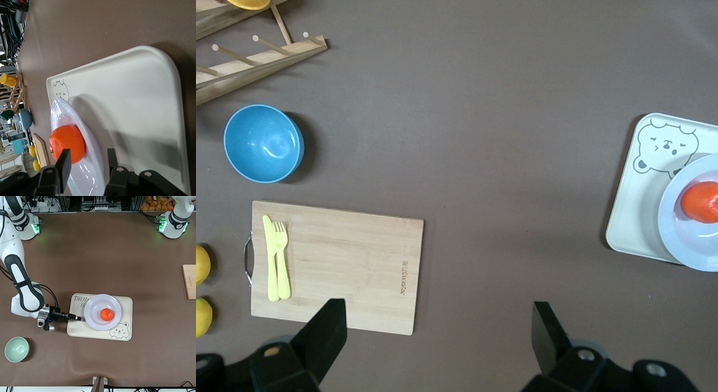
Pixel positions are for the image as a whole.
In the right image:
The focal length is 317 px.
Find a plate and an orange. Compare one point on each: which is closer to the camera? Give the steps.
Plate: at (685, 245), depth ~ 60.5 cm
Orange: at (703, 201), depth ~ 54.1 cm
Depths: 54.1 < 60.5
Closer to the camera: orange
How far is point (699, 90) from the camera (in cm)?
57.0
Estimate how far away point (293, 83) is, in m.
0.579
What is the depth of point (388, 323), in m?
0.633
